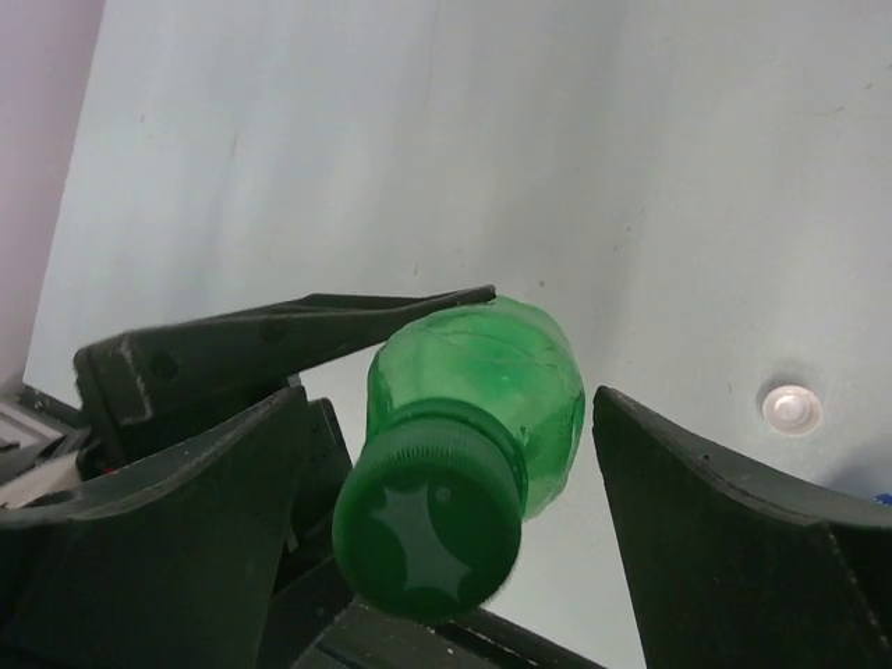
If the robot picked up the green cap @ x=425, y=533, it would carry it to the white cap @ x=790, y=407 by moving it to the right in the frame.
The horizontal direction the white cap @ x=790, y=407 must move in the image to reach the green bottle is left.
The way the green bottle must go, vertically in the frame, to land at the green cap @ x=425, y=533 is down.
